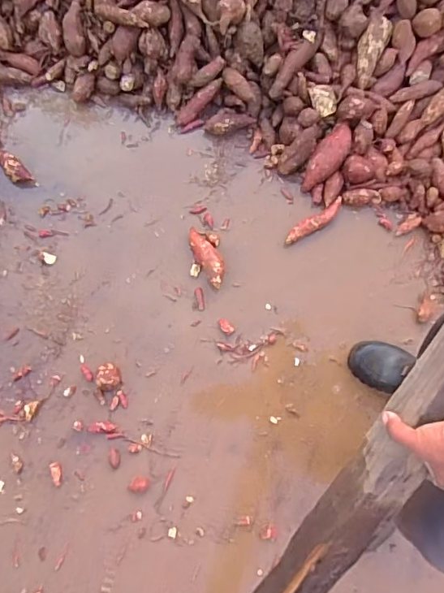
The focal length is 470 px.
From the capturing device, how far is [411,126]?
54.15 inches

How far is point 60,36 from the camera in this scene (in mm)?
1370

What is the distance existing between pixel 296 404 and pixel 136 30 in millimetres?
1146

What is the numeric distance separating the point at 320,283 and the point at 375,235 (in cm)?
22.3

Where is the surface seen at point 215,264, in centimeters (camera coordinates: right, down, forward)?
(-1.8, -8.8, 127.0)

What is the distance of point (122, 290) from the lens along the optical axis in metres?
1.292

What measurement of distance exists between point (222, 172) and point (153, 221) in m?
0.259

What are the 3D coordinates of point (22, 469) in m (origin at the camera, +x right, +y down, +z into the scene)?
(-0.485, 0.418, 1.173)

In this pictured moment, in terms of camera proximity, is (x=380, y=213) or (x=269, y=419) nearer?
(x=269, y=419)

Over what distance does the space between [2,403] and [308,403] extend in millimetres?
774

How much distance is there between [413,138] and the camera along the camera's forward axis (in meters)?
1.391

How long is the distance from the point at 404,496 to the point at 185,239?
87.1 centimetres

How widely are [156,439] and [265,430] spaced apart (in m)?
0.274

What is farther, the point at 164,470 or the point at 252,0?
the point at 252,0

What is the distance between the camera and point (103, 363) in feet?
4.047

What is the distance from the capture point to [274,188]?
1392mm

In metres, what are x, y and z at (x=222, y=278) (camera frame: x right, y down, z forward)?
(-0.001, -0.051, 1.266)

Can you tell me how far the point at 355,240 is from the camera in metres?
1.368

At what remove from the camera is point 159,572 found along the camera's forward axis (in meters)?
1.146

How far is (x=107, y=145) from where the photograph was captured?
1.407 meters
